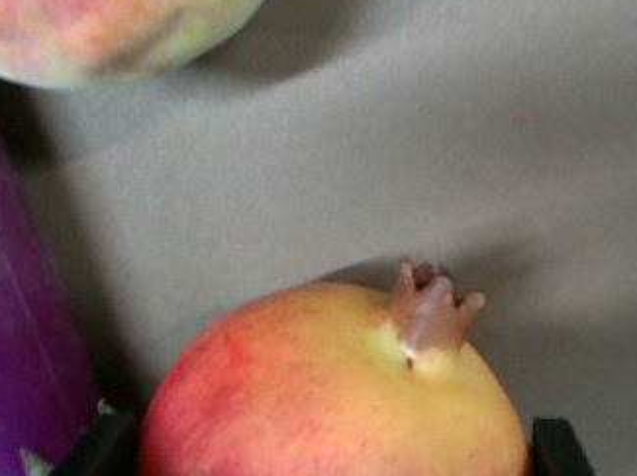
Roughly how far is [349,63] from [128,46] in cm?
6.3

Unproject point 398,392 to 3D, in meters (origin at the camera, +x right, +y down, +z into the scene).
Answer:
(0.014, 0.027, 0.134)

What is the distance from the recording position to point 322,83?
17.4 cm

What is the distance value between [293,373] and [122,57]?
0.060 metres

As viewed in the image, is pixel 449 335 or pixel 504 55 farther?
pixel 504 55

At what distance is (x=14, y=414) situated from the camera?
6.98 inches

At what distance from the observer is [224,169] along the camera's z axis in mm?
184

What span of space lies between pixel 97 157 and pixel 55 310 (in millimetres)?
38

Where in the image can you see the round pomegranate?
(328, 461)

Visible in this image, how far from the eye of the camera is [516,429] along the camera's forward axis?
0.144 meters

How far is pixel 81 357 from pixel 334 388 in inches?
3.20

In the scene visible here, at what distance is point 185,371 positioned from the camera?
14.8 centimetres

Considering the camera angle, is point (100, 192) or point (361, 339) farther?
point (100, 192)

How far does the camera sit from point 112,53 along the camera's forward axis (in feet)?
0.400

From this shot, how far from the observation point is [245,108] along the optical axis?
0.589 ft

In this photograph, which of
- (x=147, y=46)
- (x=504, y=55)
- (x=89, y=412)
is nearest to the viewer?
(x=147, y=46)

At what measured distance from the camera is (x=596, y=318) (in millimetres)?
173

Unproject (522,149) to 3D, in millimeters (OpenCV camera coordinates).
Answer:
(46, -20, 168)
